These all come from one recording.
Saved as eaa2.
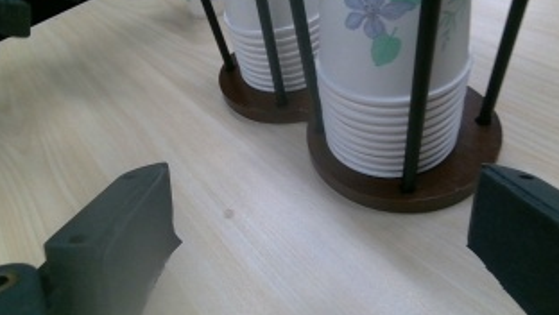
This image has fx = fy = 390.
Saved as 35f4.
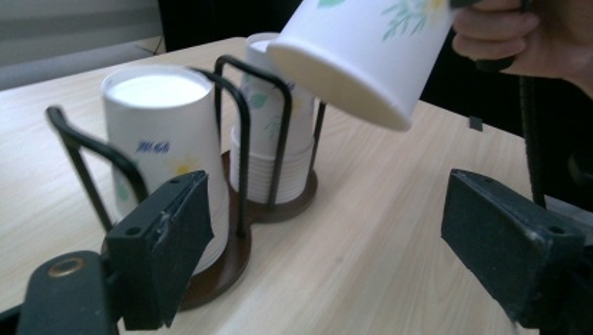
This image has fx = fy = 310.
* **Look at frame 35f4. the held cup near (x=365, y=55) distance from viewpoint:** 10.9 cm.
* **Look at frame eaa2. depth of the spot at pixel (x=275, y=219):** 21.1 cm.
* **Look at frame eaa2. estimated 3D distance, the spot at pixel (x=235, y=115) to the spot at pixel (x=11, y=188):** 16.3 cm.
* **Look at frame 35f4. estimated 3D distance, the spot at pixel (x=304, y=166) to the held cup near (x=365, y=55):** 17.1 cm.
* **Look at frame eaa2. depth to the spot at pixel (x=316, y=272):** 18.6 cm.
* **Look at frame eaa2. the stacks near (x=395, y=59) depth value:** 15.2 cm.
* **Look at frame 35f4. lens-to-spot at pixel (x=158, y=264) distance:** 6.5 cm.
